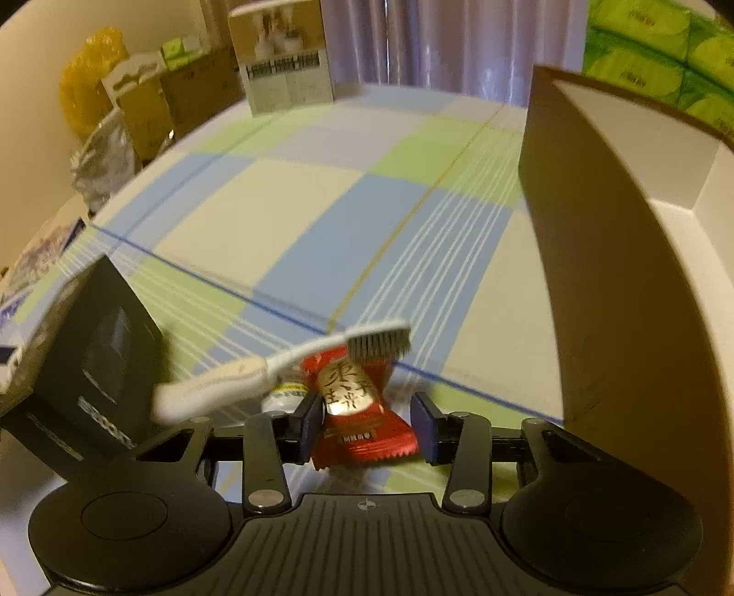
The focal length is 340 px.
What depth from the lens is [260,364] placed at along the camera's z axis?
161 mm

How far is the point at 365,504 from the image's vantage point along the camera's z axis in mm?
57

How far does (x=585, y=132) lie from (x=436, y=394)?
17.4 centimetres

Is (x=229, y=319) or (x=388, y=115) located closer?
(x=229, y=319)

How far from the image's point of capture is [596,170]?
0.13 m

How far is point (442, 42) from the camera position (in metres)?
1.00

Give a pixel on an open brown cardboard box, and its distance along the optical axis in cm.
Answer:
(610, 256), 12.5 cm

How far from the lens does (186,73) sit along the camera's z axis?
762mm

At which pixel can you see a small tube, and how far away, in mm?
(285,395), 161 mm

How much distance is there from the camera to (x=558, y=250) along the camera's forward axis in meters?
0.20

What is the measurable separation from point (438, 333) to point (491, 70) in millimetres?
1339

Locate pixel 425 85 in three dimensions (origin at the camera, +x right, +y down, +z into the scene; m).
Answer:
(0.262, -0.958, 1.160)

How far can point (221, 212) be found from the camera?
320 mm

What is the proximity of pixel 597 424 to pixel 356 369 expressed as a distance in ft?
0.38

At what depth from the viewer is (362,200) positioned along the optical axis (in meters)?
0.30

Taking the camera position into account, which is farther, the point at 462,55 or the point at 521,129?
the point at 462,55

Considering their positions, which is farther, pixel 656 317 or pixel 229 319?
pixel 229 319

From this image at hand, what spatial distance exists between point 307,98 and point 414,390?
450 mm

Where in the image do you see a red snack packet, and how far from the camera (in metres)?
(360,412), 0.140 metres

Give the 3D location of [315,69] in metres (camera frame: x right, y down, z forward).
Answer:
(-0.066, -0.351, 0.388)

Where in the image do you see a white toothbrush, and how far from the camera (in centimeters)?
[275, 366], 16.0 centimeters
